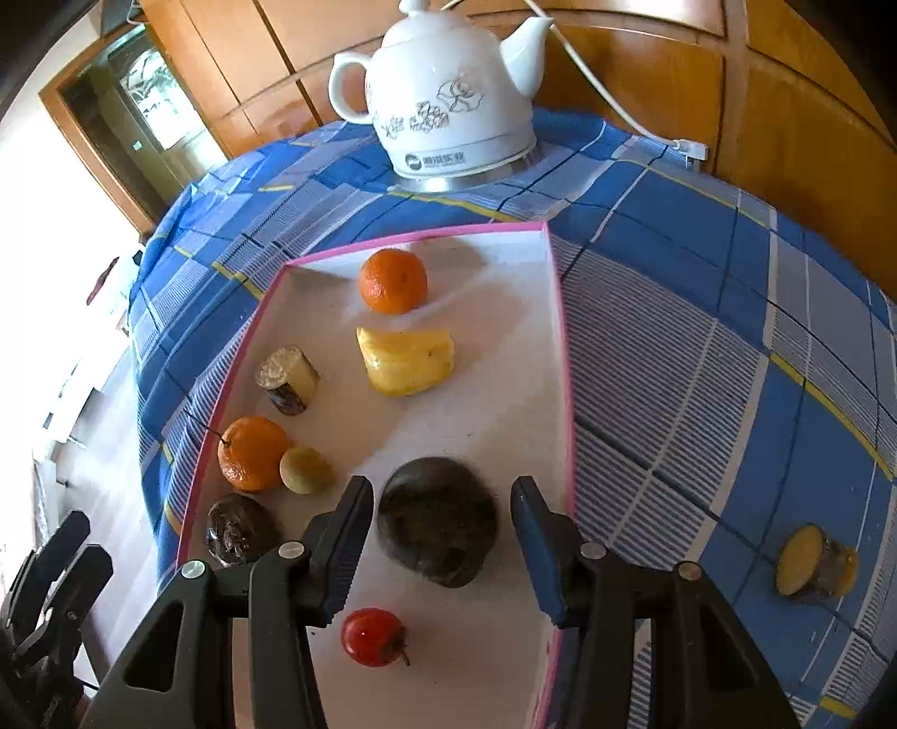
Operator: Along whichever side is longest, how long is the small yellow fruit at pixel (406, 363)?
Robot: It measures roughly 43 mm.
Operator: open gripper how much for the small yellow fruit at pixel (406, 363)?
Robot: Looks like 30 mm.
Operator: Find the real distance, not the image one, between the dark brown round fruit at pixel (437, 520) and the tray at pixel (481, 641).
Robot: I'd say 61 mm.
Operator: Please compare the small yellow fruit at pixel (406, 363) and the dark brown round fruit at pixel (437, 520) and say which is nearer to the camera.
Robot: The nearer one is the dark brown round fruit.
